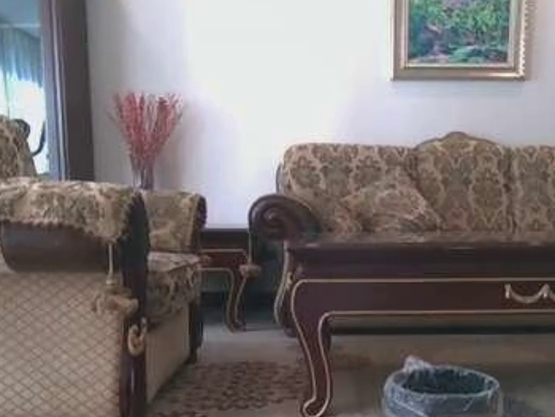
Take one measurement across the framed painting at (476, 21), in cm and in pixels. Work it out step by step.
True size: about 78.8 cm
Edges: (394, 21), (528, 21)
Apparent size = 528 - 394 = 134 px
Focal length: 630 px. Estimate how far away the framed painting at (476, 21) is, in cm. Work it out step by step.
Distance from the camera = focal length * true size / apparent size = 630 * 78.8 / 134 = 370.5 cm
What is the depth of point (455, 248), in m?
1.724
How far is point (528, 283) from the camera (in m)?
1.761
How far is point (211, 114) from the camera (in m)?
3.704
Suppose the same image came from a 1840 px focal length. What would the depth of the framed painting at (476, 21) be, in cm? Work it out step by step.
Distance from the camera = focal length * true size / apparent size = 1840 * 78.8 / 134 = 1082.0 cm
